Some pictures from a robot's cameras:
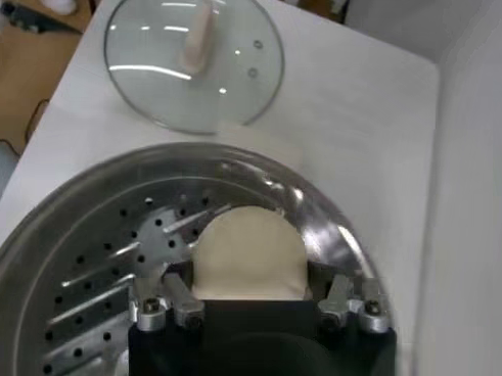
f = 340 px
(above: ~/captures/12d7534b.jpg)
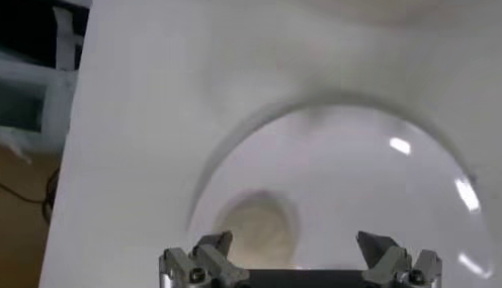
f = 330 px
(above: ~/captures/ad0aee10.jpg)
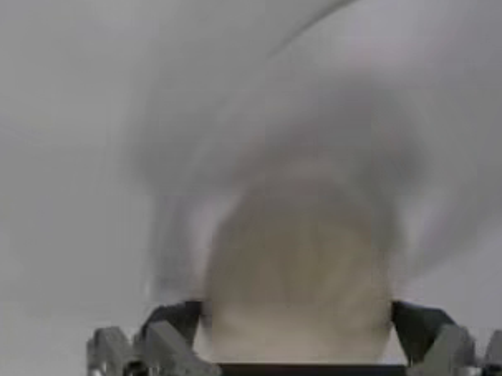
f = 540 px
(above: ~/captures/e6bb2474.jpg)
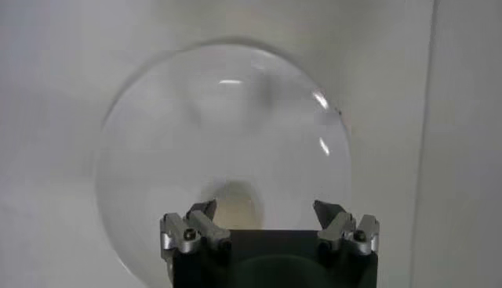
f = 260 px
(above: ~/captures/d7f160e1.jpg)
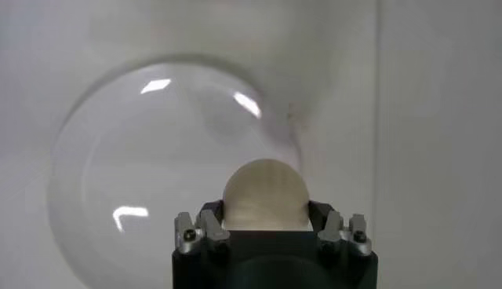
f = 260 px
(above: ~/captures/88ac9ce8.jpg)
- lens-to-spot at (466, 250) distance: 0.446m
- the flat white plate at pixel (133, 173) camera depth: 0.333m
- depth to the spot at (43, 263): 0.314m
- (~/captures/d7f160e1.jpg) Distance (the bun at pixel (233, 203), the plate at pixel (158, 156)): 0.112m
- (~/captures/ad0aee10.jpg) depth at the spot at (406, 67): 0.361m
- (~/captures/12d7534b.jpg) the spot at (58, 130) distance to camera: 0.456m
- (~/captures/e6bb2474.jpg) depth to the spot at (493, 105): 0.242m
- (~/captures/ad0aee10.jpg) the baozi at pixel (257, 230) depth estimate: 0.341m
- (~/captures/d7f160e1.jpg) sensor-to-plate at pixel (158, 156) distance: 0.316m
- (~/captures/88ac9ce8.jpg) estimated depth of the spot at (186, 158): 0.348m
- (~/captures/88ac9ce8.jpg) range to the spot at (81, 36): 0.322m
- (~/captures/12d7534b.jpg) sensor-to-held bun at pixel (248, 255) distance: 0.224m
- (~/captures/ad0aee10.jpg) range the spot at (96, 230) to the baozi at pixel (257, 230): 0.165m
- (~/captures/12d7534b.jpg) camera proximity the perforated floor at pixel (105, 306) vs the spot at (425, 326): the perforated floor at pixel (105, 306)
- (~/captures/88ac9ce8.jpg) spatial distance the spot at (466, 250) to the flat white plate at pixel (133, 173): 0.560m
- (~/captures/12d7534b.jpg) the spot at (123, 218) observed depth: 0.300m
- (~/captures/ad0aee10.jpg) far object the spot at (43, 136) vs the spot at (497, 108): the spot at (43, 136)
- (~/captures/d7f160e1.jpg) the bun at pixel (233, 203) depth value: 0.337m
